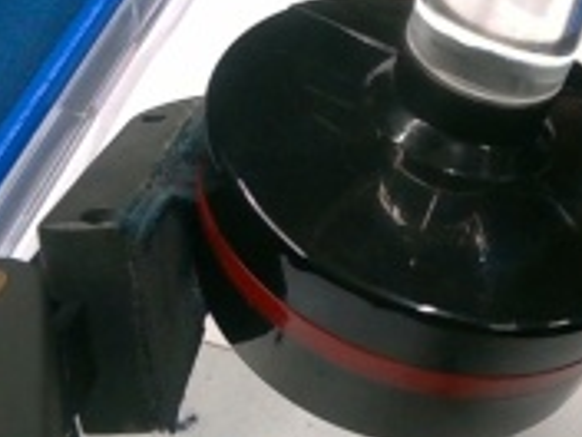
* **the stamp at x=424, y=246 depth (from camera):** 7.5 centimeters
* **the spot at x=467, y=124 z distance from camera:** 7.8 centimeters
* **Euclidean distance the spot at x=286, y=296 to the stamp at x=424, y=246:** 1.6 centimeters
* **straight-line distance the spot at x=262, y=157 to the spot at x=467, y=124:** 2.3 centimeters
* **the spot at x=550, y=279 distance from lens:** 7.3 centimeters
